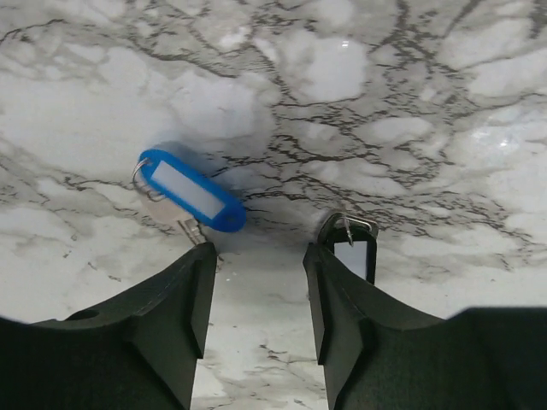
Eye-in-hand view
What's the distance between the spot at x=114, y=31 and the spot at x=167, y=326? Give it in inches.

4.0 in.

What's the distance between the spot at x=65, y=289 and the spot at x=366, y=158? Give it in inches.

6.6 in.

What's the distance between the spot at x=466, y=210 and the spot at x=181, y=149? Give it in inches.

4.6 in.

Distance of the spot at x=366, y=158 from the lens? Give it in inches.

5.1 in.

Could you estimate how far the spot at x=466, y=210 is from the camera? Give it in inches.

5.3 in.

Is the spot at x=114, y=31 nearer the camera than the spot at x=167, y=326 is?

No.

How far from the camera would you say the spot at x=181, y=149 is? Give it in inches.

5.3 in.

